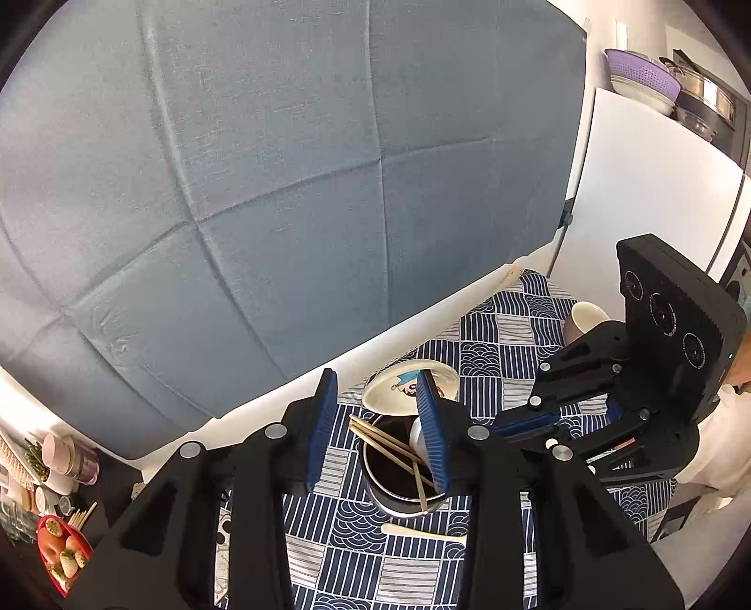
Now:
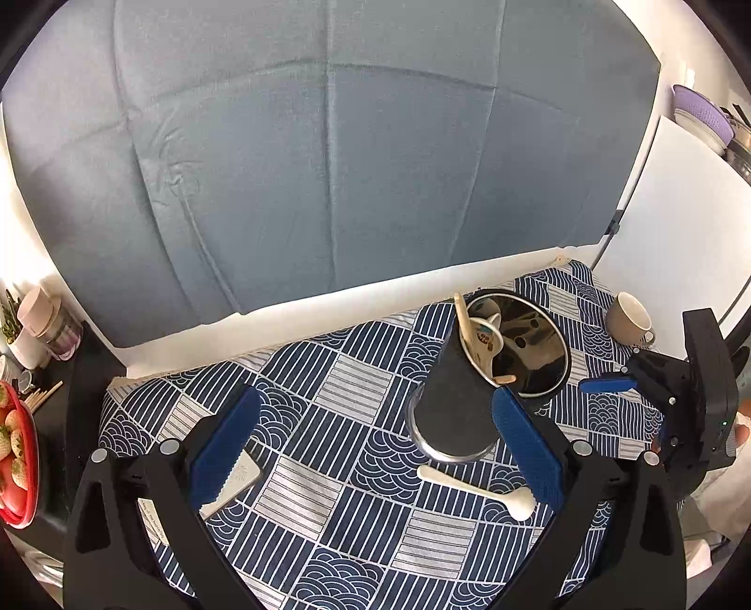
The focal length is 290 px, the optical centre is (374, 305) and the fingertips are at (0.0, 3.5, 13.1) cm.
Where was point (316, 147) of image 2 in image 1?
[221, 293]
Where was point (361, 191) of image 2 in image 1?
[276, 309]
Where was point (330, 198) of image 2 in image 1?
[250, 325]
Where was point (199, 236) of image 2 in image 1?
[160, 380]
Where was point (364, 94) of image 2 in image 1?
[245, 229]
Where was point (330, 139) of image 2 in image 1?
[229, 283]
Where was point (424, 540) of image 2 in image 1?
[398, 579]
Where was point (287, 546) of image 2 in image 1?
[295, 594]
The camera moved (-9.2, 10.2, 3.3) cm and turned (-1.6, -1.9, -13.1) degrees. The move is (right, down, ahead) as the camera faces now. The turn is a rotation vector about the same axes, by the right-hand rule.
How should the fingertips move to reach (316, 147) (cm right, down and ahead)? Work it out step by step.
Same point in image 1: (221, 293)
Lens distortion: too large to triangulate
Depth ≈ 25.7 cm
Right of the camera ≈ -5.8 cm
Down from the camera ≈ -16.0 cm
From the fingertips = (right, down, depth) − fingertips = (-5.8, -16.0, 25.7) − (0.0, 3.5, 13.1) = (-5.8, -19.5, 12.6) cm
Would closing now pinch that exact spot? no
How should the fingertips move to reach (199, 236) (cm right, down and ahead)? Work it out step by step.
Same point in image 1: (160, 380)
Lens distortion: too large to triangulate
Depth ≈ 27.6 cm
Right of the camera ≈ -19.6 cm
Down from the camera ≈ -7.8 cm
From the fingertips = (right, down, depth) − fingertips = (-19.6, -7.8, 27.6) − (0.0, 3.5, 13.1) = (-19.6, -11.3, 14.5) cm
Would closing now pinch that exact spot? no
